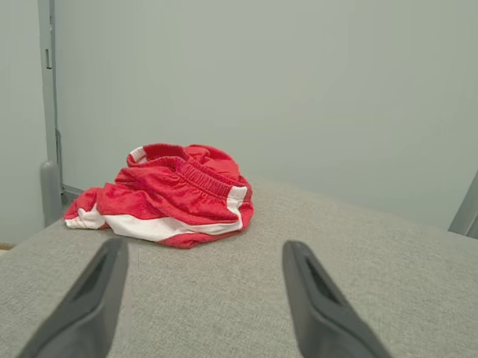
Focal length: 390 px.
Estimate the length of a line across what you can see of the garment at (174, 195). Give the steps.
True size ≈ 18.3 cm
Opposite edges: (81, 193), (250, 197)
Apparent size = √((250 - 81)² + (197 - 193)²) = 169 px
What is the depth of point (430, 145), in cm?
72.0
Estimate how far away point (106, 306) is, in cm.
8.3
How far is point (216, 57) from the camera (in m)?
0.807
